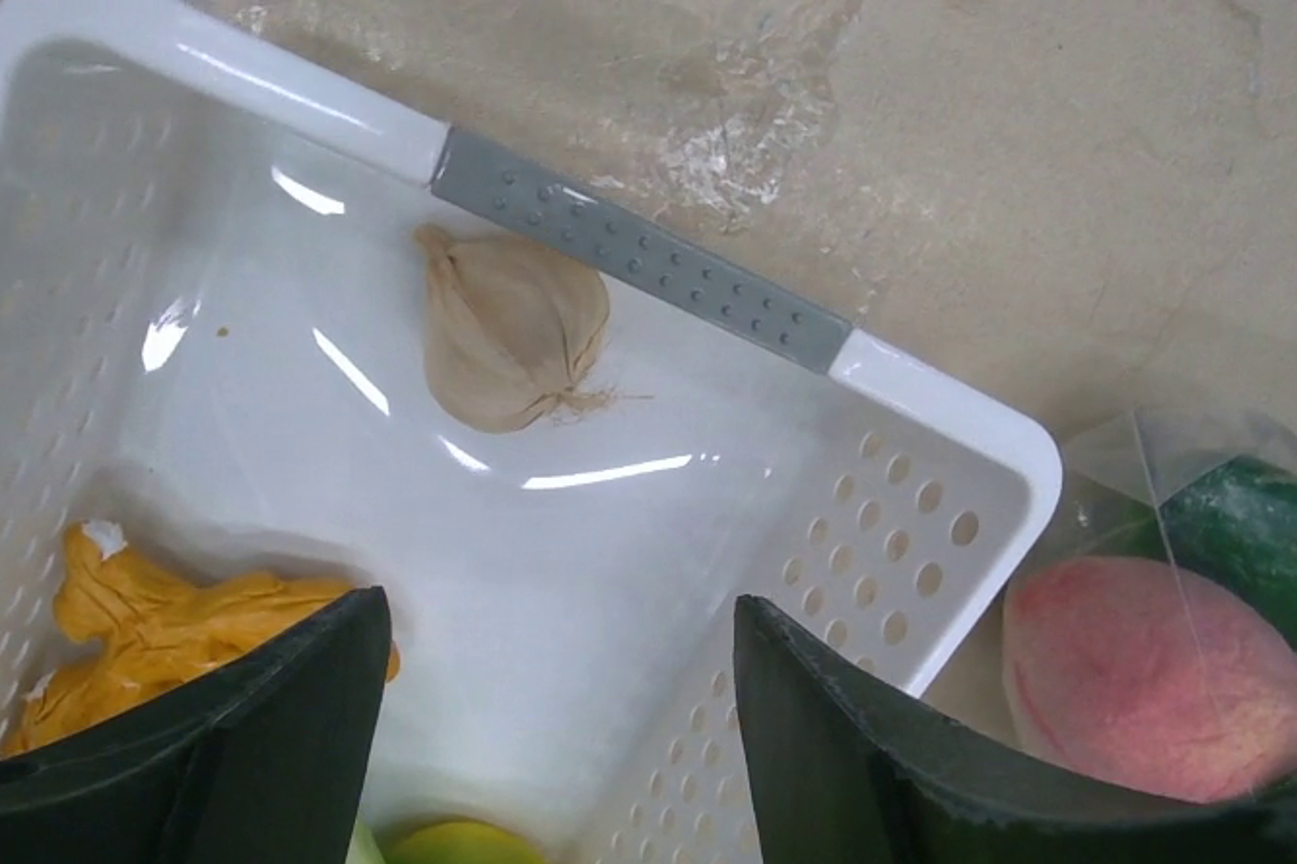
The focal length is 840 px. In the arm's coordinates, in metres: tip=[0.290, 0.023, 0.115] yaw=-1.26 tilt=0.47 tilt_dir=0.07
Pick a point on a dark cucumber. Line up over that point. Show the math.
Dark cucumber: pixel (1261, 538)
Going straight down, the gripper lands at: (531, 420)
Offset right in the image ≈ 0.190 m
Offset up in the image ≈ -0.019 m
Image right, in the arm's axes = (cos(yaw), sin(yaw)) = (cos(-1.26), sin(-1.26)) = (0.306, -0.952)
Image up, in the arm's axes = (-sin(yaw), cos(yaw)) = (0.952, 0.306)
Move = offset right * image right + offset up * image up = 0.190 * (0.306, -0.952) + (-0.019) * (0.952, 0.306) = (0.040, -0.187) m
Goal = tip + move = (0.290, 0.023) + (0.040, -0.187) = (0.330, -0.164) m
Distance to move = sqrt(0.040^2 + (-0.187)^2) = 0.191 m
Lined up before the move (within 0.02 m)? 0.191 >= 0.02, so no
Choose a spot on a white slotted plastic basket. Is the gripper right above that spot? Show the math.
White slotted plastic basket: pixel (169, 379)
Going straight down, the gripper lands at: (531, 420)
Offset right in the image ≈ -0.098 m
Offset up in the image ≈ 0.016 m
Image right, in the arm's axes = (cos(yaw), sin(yaw)) = (cos(-1.26), sin(-1.26)) = (0.306, -0.952)
Image up, in the arm's axes = (-sin(yaw), cos(yaw)) = (0.952, 0.306)
Move = offset right * image right + offset up * image up = -0.098 * (0.306, -0.952) + 0.016 * (0.952, 0.306) = (-0.015, 0.098) m
Goal = tip + move = (0.290, 0.023) + (-0.015, 0.098) = (0.275, 0.121) m
Distance to move = sqrt((-0.015)^2 + 0.098^2) = 0.099 m
Lined up (within 0.02 m)? 0.099 >= 0.02, so no
